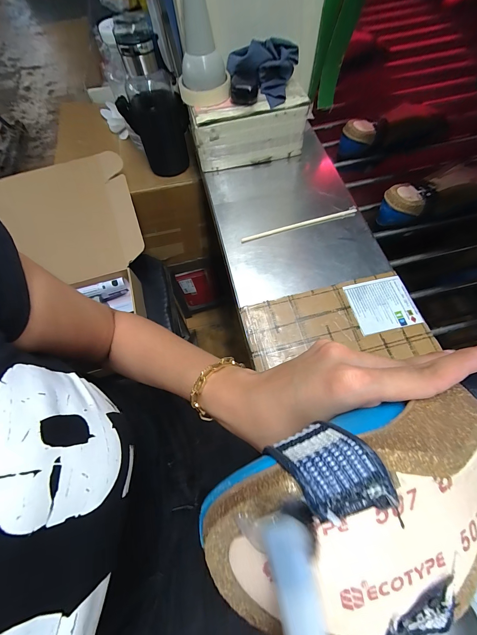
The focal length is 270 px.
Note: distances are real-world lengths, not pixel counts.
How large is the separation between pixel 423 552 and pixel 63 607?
189 millimetres

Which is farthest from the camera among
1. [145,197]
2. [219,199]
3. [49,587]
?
[145,197]

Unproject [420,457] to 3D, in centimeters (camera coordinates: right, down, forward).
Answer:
(7.5, 5.8, 11.1)

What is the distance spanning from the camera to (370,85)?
0.669 m

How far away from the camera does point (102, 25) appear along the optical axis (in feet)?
1.596

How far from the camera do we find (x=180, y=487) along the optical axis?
0.354m

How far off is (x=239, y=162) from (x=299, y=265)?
24.4cm

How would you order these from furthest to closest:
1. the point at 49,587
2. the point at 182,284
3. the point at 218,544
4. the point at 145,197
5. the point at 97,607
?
the point at 182,284, the point at 145,197, the point at 97,607, the point at 49,587, the point at 218,544

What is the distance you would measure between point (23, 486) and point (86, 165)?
653 millimetres

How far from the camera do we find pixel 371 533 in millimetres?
106

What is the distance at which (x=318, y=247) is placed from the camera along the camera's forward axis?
0.421 metres

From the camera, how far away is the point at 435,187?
0.458 m

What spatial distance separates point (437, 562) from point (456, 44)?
1183 mm

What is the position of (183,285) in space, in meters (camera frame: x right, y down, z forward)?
(-0.214, -0.124, 1.052)

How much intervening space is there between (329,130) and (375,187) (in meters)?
0.167

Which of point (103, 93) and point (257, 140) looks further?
point (103, 93)

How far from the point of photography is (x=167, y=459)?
0.347 m

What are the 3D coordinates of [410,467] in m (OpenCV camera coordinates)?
(0.069, 0.061, 0.110)

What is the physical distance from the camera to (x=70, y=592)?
0.506 ft

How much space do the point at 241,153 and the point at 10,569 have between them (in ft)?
1.830

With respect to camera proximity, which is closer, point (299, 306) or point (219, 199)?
point (299, 306)

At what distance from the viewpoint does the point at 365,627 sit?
0.107 metres

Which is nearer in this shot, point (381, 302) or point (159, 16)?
point (381, 302)
